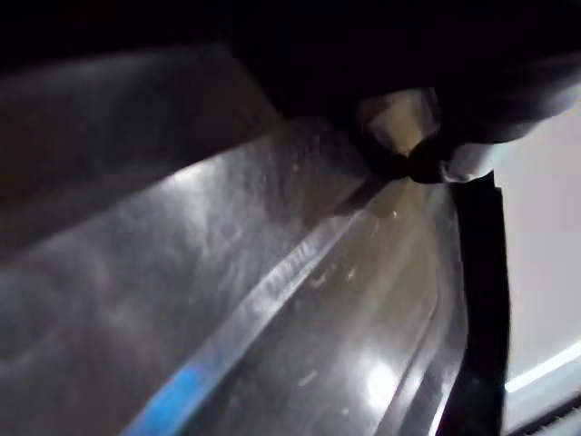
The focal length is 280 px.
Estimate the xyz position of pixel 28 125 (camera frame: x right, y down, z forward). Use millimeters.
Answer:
(-37, -15, 39)

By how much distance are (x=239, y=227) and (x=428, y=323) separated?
0.327 ft

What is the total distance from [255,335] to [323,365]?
0.092ft

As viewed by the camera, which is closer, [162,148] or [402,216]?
[162,148]

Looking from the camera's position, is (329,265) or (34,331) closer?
(34,331)

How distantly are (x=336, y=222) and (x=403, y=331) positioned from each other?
58mm

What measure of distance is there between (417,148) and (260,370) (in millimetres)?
72

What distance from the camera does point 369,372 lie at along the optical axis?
0.319ft

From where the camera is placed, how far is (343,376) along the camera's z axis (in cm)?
8.8

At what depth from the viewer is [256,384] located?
0.220 ft

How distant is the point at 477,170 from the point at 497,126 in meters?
0.016

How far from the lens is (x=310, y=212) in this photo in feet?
0.244

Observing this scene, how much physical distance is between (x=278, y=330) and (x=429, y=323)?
83 mm

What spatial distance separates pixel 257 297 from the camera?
0.066 meters

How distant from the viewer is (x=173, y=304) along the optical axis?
0.175 ft

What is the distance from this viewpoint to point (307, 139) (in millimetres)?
72

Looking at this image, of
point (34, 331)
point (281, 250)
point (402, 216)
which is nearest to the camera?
point (34, 331)

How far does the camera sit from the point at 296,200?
71 mm

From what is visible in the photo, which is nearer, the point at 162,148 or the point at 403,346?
the point at 162,148

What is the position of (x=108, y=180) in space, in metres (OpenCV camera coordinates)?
(-0.030, -0.009, 0.046)

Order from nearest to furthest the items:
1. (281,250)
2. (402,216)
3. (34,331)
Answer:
(34,331) → (281,250) → (402,216)

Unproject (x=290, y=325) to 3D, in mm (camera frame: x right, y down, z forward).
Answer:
(-2, 23, 73)

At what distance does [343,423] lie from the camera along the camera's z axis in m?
0.088
